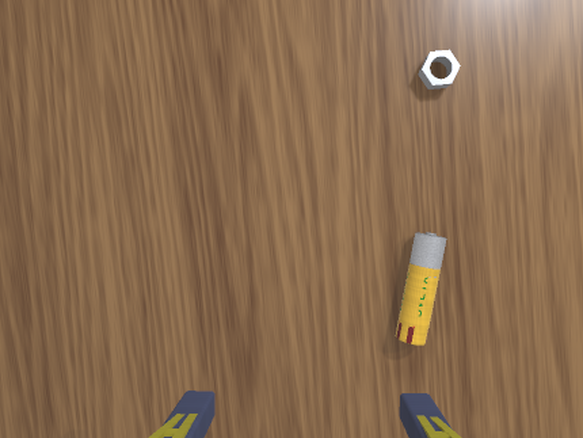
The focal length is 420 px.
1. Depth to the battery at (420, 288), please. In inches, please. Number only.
9.6
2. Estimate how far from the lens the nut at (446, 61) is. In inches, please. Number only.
9.8
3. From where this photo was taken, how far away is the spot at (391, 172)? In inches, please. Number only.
10.2
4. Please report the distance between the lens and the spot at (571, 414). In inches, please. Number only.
10.2
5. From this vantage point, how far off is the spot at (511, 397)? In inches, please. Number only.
10.3
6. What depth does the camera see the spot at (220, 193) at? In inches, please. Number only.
10.5
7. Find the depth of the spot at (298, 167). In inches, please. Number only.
10.3
